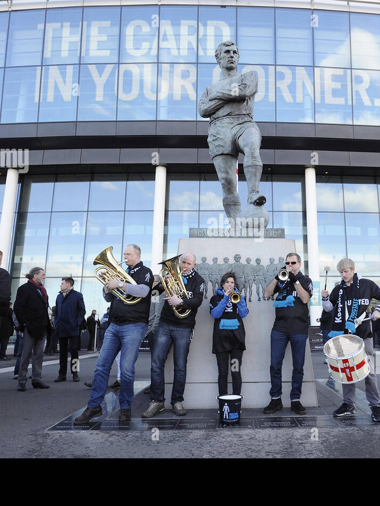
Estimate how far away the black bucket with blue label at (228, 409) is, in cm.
437.9
